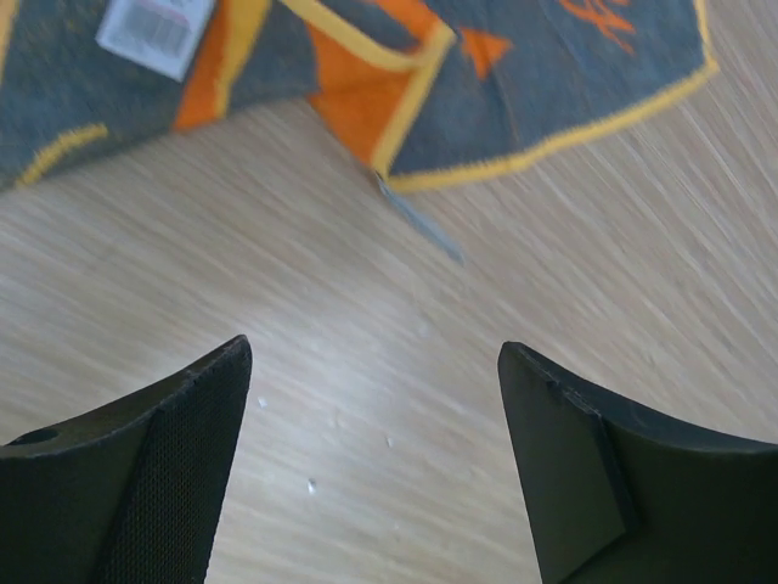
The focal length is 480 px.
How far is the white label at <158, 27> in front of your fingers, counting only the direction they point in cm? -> 11 cm
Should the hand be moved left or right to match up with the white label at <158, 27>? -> left
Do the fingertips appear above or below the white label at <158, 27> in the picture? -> below
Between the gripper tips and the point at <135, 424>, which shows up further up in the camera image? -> the gripper tips
